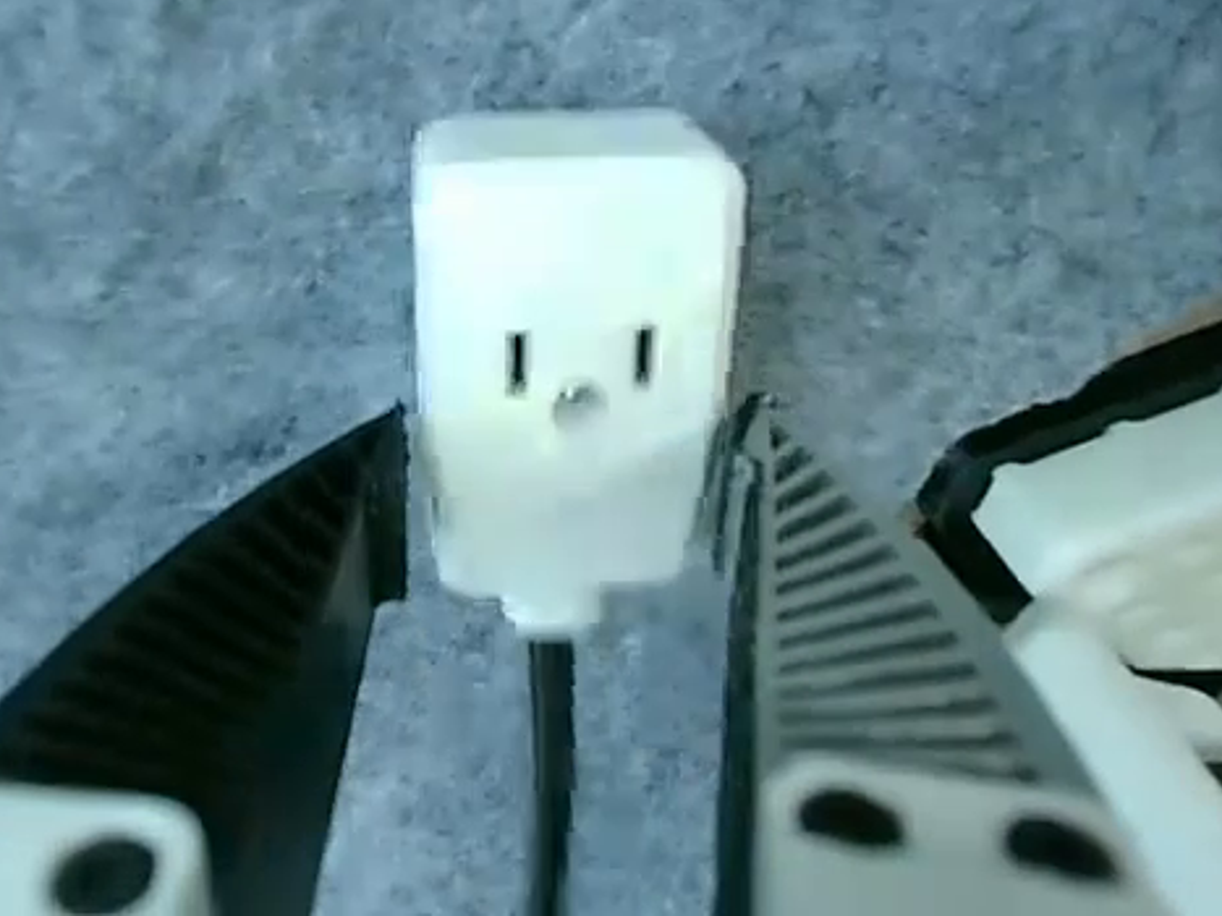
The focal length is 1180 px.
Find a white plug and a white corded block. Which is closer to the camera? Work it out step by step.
White plug: at (574, 234), depth ≈ 10.8 cm
White corded block: at (1168, 524), depth ≈ 14.0 cm
Compare the depths: 10.8 < 14.0
Closer to the camera: white plug
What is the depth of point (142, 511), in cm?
13.6
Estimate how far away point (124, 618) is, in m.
0.094
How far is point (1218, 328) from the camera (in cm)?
14.7
